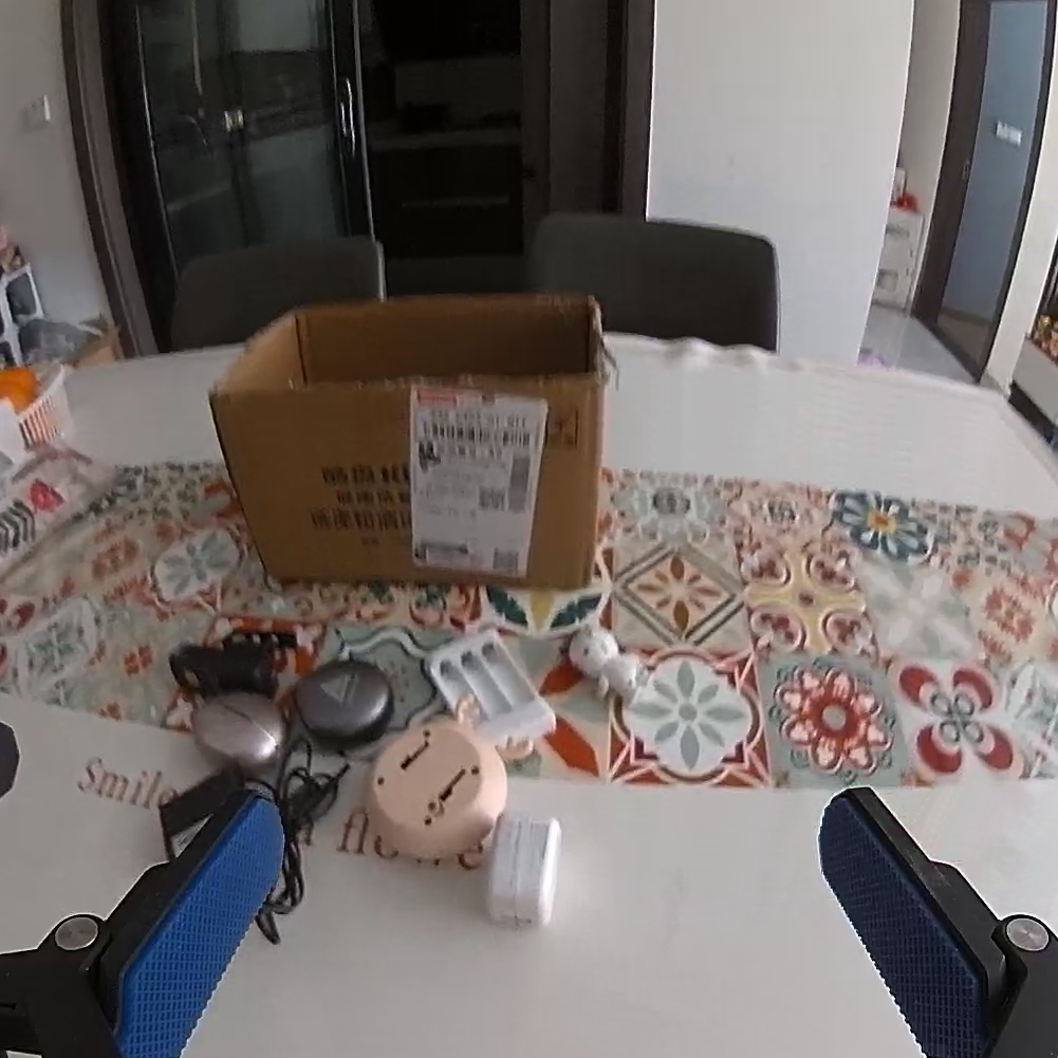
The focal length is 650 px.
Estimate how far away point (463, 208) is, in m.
3.003
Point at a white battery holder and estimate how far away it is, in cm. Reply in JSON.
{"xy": [489, 688], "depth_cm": 37.6}
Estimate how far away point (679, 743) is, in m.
0.358
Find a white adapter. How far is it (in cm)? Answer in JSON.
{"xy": [523, 868], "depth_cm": 26.3}
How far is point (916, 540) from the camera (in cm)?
48.8
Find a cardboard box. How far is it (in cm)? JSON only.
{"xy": [414, 456], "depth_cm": 36.9}
